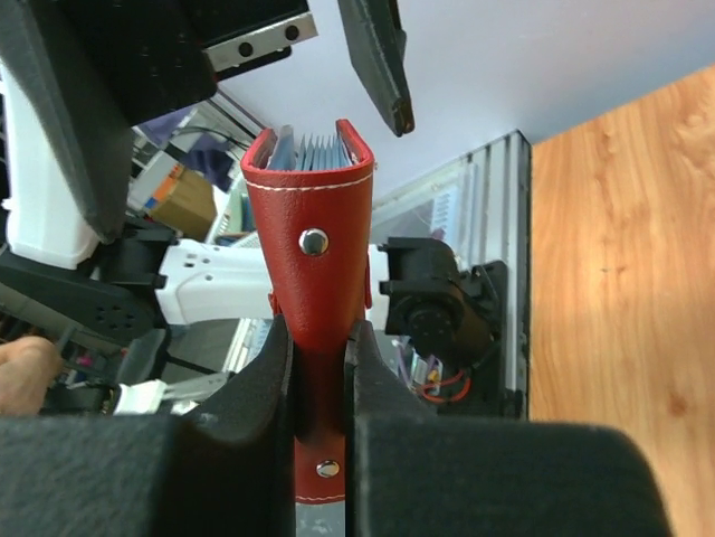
<question>Assuming the fingertips can cover 4 centimetres in a straight line, is the red cover at (303,200) too far for them to reach?
[1] Yes
[2] No</question>
<answer>1</answer>
<question>For the red cover at (303,200) to reach the location of the metal stud at (313,241), what distances along the camera's left/right, up/down and forward/back are needed?</question>
<answer>right: 0.1 centimetres, down: 0.7 centimetres, forward: 0.5 centimetres</answer>
